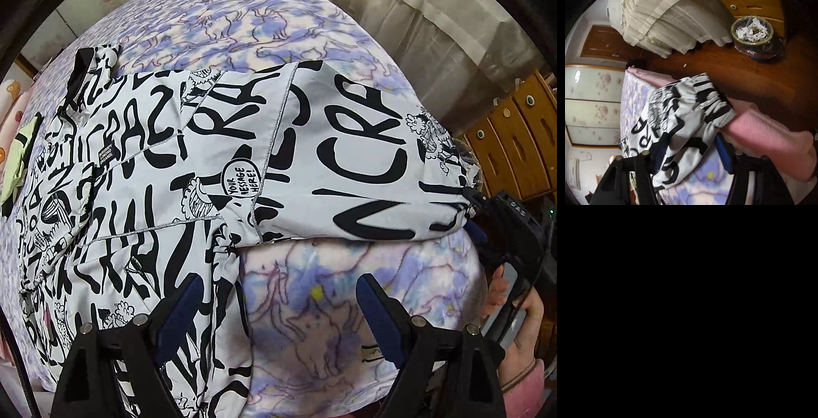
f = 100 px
**Question:** From the camera's point of view, which is nearer: the spot at pixel <735, 93> or the pink cover @ <762, 126>? Reply in plain English.
**Answer:** The pink cover @ <762, 126> is the nearer one.

**Question:** Can you tell how far the sleeve @ <685, 110> is from the camera? Reply in plain English.
**Answer:** The sleeve @ <685, 110> sits about 11.0 cm away.

**Question:** Please give distance of the pink cover @ <762, 126> from the sleeve @ <685, 110>. Reply in plain English.
**Answer:** 8.9 cm or so.

**Question:** Tell me whether the spot at pixel <675, 152> is closer to the camera than the wooden floor @ <739, 70>. Reply YES or NO.
**Answer:** YES

**Question:** Depth of the spot at pixel <751, 108> from the viewer? Reply in plain English.
**Answer:** Looks like 9.6 cm.

**Question:** Identify whichever of the spot at pixel <756, 62> and the spot at pixel <723, 102> lies farther from the camera. Reply in plain English.
**Answer:** Looks like the spot at pixel <756, 62>.

**Question:** Am I right that the spot at pixel <749, 108> is closer to the camera than the spot at pixel <716, 61>, or not? Reply YES or NO.
**Answer:** YES

